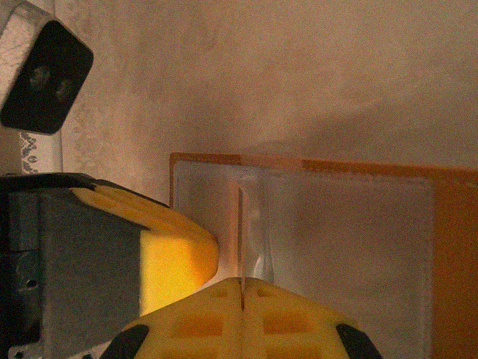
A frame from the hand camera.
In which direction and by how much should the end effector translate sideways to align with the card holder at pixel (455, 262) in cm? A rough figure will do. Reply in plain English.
Probably 5 cm to the right.
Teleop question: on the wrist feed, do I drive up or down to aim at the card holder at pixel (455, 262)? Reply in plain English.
It's up.
